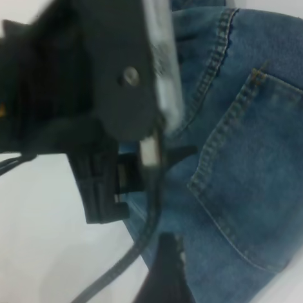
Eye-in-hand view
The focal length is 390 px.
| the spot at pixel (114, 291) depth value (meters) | 0.430 |
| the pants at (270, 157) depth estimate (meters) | 0.288 |
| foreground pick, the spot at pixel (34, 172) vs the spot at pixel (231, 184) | spot at pixel (231, 184) |
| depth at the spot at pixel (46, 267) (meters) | 0.521 |
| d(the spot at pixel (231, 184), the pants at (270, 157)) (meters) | 0.036 |
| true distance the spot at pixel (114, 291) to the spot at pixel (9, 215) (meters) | 0.250 |
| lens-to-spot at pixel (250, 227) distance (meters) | 0.299 |
